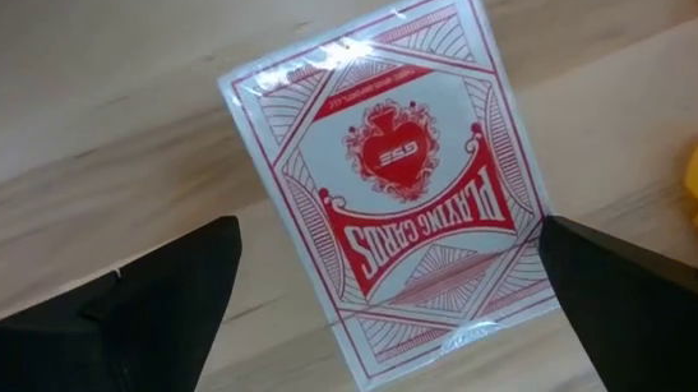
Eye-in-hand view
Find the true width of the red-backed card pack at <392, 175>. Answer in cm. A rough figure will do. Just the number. 7
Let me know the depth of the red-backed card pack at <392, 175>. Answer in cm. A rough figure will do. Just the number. 12
